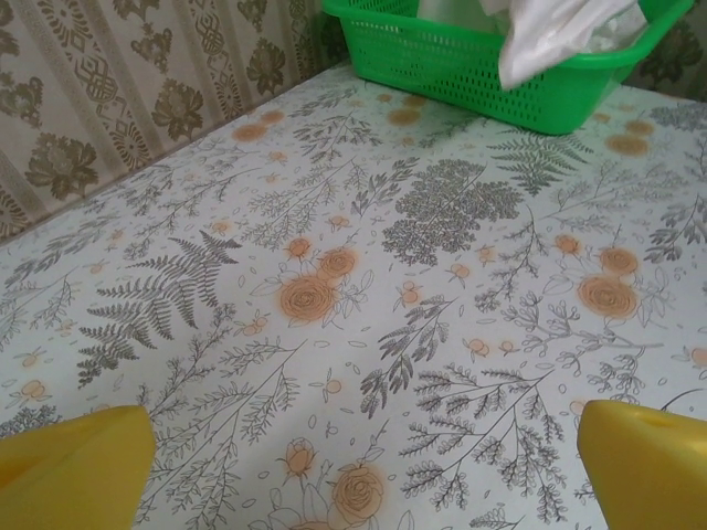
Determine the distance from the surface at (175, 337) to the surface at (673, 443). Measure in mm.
302 mm

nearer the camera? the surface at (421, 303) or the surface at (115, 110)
the surface at (421, 303)

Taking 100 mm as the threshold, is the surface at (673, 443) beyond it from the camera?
no

